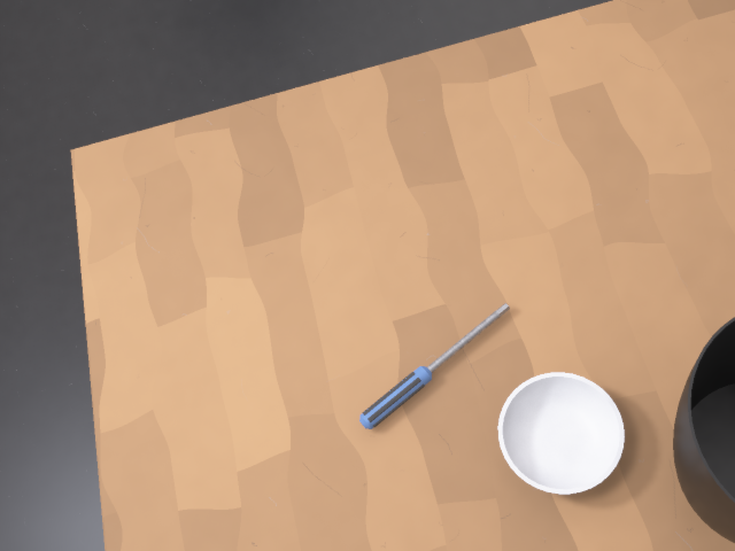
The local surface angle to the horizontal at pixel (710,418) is 0°.
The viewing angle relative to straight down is 26°.
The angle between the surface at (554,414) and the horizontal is 1°.
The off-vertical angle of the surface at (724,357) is 6°.
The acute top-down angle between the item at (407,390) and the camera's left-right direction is 38°.
